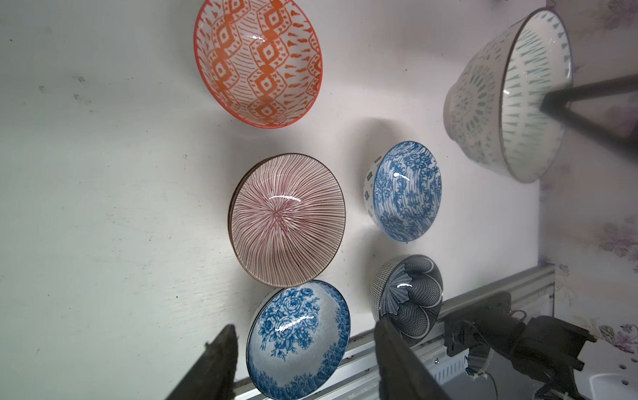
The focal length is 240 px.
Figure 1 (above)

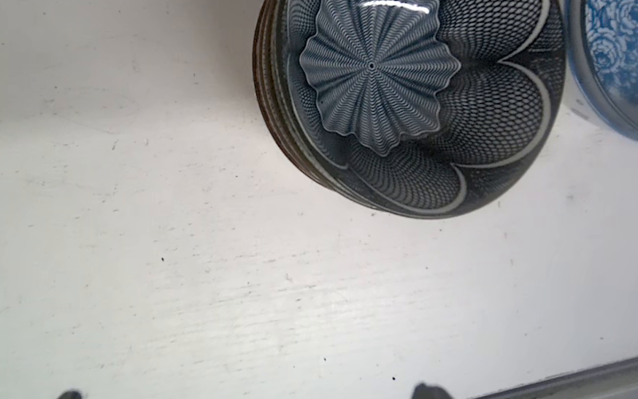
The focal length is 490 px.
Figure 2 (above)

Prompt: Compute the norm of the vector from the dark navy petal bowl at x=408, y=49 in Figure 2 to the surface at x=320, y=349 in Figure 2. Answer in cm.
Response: 16.5 centimetres.

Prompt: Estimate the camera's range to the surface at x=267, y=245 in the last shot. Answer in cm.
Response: 27.7 centimetres.

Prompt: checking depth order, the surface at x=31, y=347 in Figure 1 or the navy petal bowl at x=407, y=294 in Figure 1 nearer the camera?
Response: The surface at x=31, y=347 in Figure 1.

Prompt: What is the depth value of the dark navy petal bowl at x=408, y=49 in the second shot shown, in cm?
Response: 22.0 centimetres.

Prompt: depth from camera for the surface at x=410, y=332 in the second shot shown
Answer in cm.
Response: 31.2 centimetres.

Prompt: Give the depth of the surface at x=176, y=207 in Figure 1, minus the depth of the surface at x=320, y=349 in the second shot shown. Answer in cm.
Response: -5.3 centimetres.

